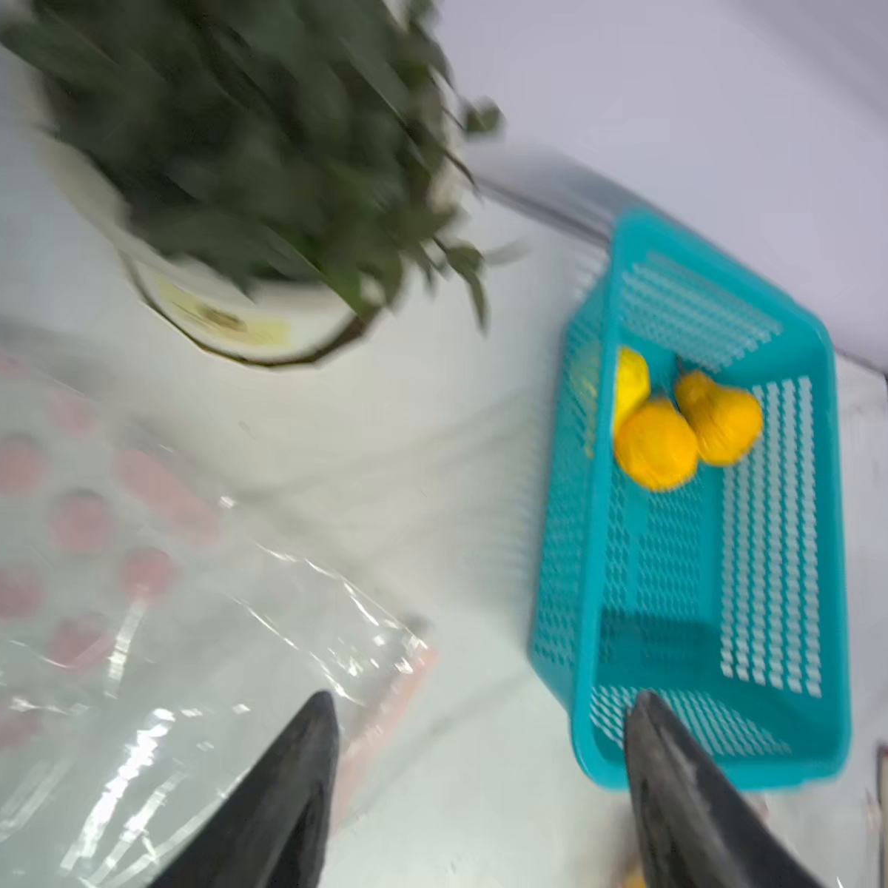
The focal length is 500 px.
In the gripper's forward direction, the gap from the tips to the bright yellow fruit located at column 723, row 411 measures 34 cm.
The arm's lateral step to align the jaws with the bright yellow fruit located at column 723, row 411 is 20 cm to the right.
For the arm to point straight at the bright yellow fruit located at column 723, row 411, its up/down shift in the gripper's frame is 9 cm down.
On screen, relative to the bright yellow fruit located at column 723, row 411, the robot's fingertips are lower.
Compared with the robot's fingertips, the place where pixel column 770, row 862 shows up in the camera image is lower.
